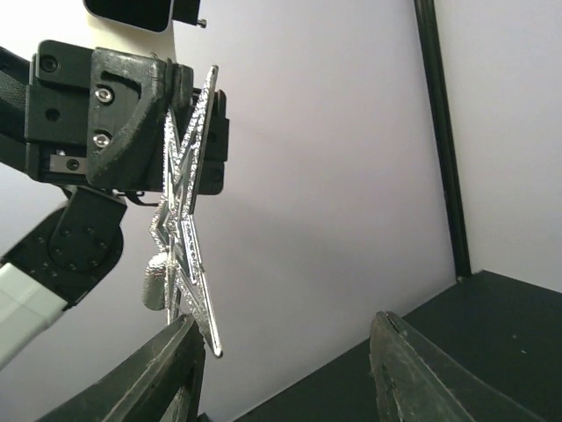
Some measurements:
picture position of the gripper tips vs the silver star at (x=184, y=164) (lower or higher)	Lower.
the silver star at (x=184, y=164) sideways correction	Left by 2.9 cm.
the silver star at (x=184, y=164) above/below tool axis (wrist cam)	Up by 4.2 cm.
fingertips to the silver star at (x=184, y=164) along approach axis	1.9 cm.
